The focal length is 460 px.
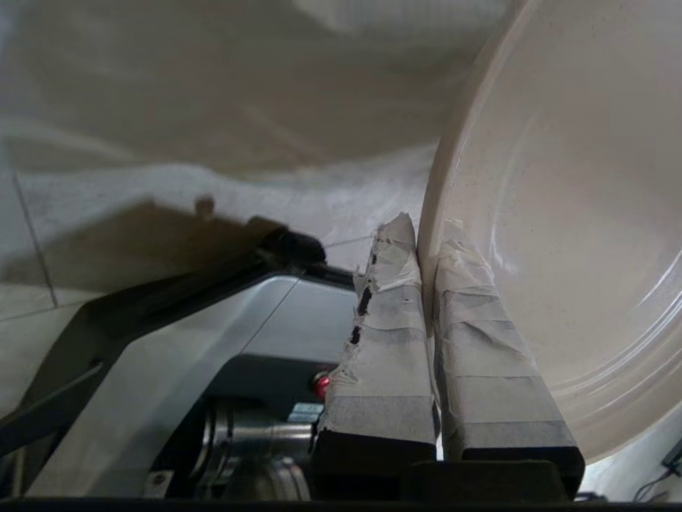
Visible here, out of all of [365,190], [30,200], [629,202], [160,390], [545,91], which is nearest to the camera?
[545,91]

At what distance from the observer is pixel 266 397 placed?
1.694 feet

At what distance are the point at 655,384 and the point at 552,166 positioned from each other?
0.349 feet

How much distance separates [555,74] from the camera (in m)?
0.137

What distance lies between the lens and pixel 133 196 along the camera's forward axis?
609 millimetres

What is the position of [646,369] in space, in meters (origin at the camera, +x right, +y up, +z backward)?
(0.128, -0.048, -0.181)

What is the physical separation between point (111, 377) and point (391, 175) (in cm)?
50.7

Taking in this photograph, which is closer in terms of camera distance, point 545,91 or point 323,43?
point 545,91

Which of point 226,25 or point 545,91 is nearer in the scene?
point 545,91

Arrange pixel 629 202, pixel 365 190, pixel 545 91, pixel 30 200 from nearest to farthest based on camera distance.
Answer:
1. pixel 545 91
2. pixel 629 202
3. pixel 30 200
4. pixel 365 190

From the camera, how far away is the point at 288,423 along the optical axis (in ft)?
1.814

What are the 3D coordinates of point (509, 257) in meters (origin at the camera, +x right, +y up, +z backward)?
(0.059, -0.001, -0.157)

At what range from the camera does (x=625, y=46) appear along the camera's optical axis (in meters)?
0.141

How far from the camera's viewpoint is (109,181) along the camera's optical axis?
58.9 cm

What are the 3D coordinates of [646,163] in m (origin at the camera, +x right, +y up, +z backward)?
(0.115, 0.035, -0.164)

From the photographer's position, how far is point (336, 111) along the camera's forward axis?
678 mm

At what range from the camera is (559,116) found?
14.5cm

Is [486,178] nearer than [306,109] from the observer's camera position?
Yes

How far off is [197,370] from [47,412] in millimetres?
129

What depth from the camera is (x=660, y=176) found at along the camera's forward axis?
16.8 cm

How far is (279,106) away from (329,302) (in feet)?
0.977

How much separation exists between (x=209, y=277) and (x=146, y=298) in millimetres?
65

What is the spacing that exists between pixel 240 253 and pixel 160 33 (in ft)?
1.002
